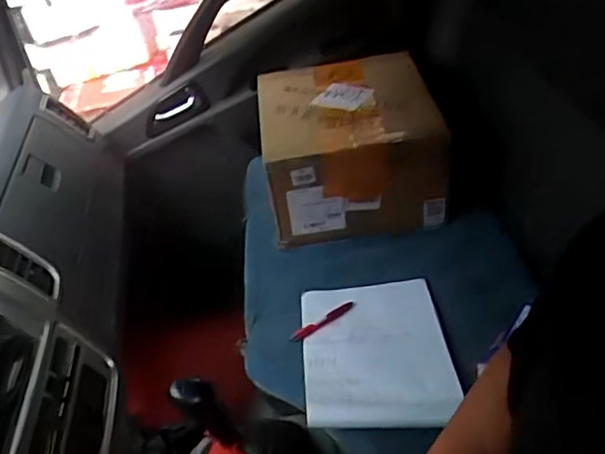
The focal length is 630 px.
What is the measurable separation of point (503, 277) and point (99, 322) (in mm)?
802

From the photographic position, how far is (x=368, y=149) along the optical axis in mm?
1056

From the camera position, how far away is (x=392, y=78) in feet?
3.953

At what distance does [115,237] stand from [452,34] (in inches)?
32.40

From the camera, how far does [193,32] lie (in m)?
1.277

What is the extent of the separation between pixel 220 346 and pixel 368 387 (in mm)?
694

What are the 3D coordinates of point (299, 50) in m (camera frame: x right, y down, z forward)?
(-0.006, -0.377, 1.337)

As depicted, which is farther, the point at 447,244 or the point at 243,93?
the point at 243,93

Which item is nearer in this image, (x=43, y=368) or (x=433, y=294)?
(x=43, y=368)

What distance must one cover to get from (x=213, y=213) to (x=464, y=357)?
2.910 feet

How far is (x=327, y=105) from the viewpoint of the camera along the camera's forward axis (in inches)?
46.52

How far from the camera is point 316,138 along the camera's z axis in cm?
110.9

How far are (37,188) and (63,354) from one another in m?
0.378

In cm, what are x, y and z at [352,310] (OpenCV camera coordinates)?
(7.9, 13.1, 99.3)

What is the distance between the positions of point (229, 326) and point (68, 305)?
0.395 m

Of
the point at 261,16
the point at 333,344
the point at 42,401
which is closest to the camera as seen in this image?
the point at 42,401

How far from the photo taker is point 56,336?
2.829 ft

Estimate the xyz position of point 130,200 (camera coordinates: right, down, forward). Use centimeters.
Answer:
(-41.3, -6.3, 150.6)

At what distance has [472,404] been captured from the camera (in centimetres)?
53.3

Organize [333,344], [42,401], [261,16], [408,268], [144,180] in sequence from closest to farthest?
[42,401] < [333,344] < [408,268] < [261,16] < [144,180]

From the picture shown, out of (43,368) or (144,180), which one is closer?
(43,368)

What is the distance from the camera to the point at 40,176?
111.6 cm

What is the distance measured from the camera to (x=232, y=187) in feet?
5.311
